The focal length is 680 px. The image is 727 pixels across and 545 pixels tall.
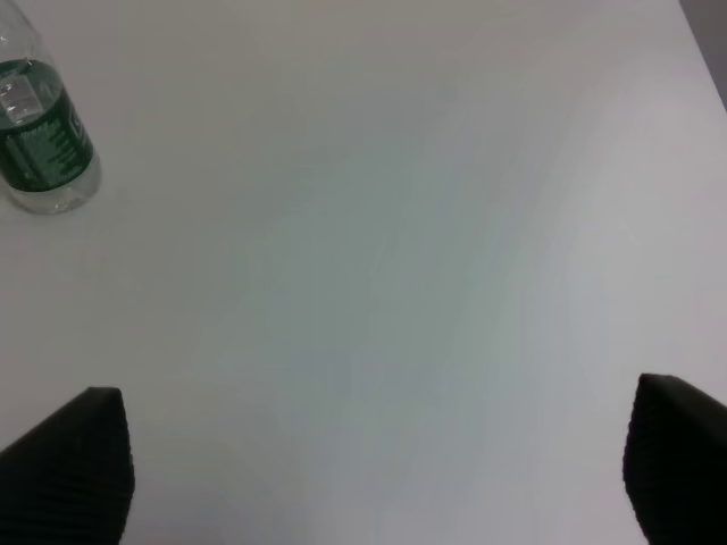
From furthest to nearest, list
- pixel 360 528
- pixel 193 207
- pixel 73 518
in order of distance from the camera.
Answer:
pixel 193 207 > pixel 360 528 > pixel 73 518

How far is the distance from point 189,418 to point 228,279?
83 mm

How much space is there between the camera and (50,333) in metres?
0.361

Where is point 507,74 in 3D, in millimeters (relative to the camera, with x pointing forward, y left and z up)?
(500, -106, 147)

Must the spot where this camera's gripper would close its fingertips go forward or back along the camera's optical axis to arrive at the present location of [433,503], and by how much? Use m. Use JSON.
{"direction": "forward", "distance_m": 0.203}

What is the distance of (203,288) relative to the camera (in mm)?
381

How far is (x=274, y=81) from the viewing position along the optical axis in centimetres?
48.0

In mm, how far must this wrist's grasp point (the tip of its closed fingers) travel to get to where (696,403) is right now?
50

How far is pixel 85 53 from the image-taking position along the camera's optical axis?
1.590ft

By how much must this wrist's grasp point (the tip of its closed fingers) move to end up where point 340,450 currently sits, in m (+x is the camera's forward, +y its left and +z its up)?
(0.216, 0.015, -0.054)

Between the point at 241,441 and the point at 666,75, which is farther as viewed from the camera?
the point at 666,75

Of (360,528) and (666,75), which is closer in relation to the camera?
(360,528)

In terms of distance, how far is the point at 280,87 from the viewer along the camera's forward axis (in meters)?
0.476

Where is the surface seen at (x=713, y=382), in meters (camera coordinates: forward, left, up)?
(0.364, -0.186, -0.055)

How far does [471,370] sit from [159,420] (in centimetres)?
16.2

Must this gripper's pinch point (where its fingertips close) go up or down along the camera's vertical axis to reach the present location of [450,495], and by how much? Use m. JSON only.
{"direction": "down", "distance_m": 0.073}

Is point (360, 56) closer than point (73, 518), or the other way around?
point (73, 518)

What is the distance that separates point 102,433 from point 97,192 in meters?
0.337

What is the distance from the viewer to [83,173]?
0.387 m

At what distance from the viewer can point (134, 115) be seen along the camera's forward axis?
0.452 metres

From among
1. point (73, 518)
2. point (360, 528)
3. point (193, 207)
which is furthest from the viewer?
point (193, 207)

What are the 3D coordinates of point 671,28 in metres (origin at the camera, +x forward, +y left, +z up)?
(0.544, -0.245, 0.195)

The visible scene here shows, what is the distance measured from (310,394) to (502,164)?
20.5 cm

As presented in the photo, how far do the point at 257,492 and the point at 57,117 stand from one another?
20.9cm

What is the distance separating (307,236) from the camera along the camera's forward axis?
0.406 meters

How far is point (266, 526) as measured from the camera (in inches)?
12.38

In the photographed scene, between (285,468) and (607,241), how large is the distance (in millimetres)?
235
